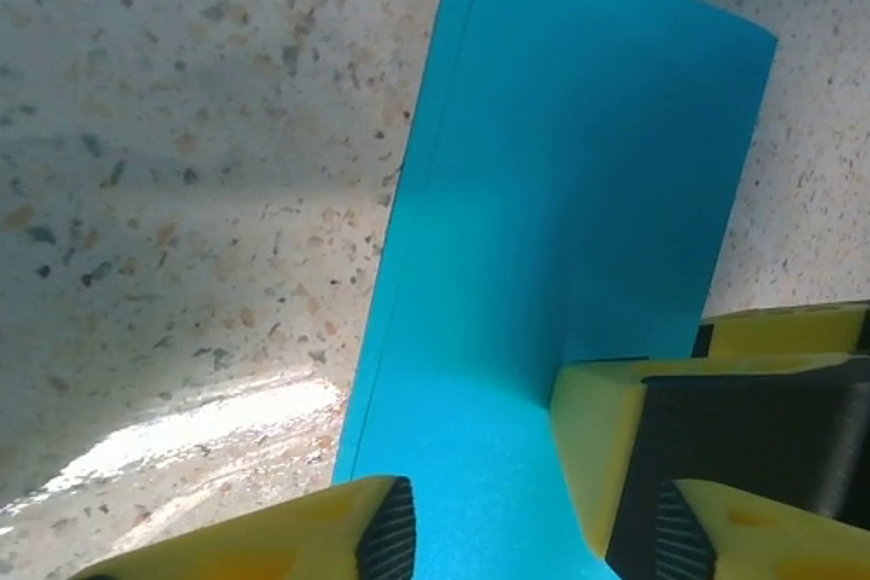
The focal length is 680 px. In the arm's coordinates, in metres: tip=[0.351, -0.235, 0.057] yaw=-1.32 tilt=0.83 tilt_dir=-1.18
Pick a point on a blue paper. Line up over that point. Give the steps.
Blue paper: pixel (590, 97)
Spot straight below the gripper: (348, 384)
Error right in the image ≈ 0.065 m
Error up in the image ≈ 0.045 m
Image right, in the arm's axes = (cos(yaw), sin(yaw)) = (cos(-1.32), sin(-1.32)) = (0.248, -0.969)
Image up, in the arm's axes = (-sin(yaw), cos(yaw)) = (0.969, 0.248)
Move = error right × image right + error up × image up = 0.065 × (0.248, -0.969) + 0.045 × (0.969, 0.248) = (0.060, -0.052) m
New position = tip + move = (0.351, -0.235) + (0.060, -0.052) = (0.411, -0.287) m
Distance to move = √(0.060² + (-0.052)²) = 0.079 m
Already lined up (within 0.02 m)? 0.079 ≥ 0.02, so no
